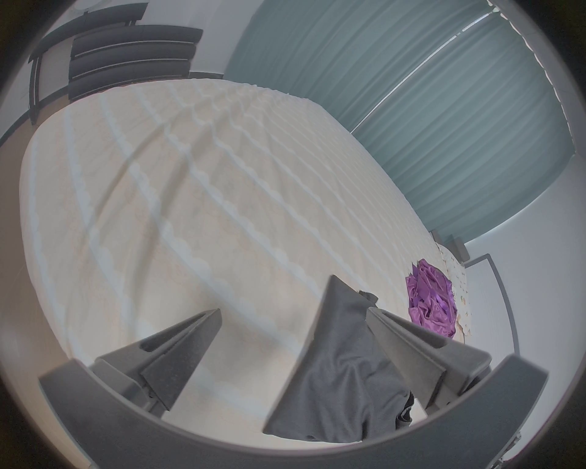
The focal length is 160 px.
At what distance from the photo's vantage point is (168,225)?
0.448 feet

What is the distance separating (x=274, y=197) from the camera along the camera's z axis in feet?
0.789

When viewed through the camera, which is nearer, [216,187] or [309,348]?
[309,348]

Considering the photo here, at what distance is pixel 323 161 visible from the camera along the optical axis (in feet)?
1.352

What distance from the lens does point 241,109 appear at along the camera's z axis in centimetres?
32.1

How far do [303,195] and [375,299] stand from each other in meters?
0.219

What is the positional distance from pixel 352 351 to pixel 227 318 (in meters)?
0.161

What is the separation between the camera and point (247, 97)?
0.375 m

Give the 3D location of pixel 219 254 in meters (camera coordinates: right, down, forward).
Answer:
(-0.077, 0.020, 0.157)

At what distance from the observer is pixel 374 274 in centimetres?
30.3

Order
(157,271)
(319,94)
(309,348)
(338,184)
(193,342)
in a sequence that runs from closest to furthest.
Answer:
(193,342)
(157,271)
(309,348)
(338,184)
(319,94)

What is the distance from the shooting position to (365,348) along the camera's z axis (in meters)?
0.182

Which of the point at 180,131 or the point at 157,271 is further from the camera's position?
the point at 180,131

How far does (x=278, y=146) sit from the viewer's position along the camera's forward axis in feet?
1.058

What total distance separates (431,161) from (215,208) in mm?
1698

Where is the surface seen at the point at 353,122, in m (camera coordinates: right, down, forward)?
(0.548, -1.004, 1.175)

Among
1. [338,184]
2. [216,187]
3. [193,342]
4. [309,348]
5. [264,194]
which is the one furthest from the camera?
[338,184]

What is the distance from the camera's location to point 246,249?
177 mm

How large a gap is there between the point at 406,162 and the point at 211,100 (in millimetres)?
1545

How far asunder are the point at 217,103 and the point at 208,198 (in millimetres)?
285

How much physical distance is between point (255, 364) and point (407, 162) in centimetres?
167.9

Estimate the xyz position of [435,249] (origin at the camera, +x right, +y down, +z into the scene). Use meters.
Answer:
(1.129, 0.119, 0.982)

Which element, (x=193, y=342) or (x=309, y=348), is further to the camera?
(x=309, y=348)
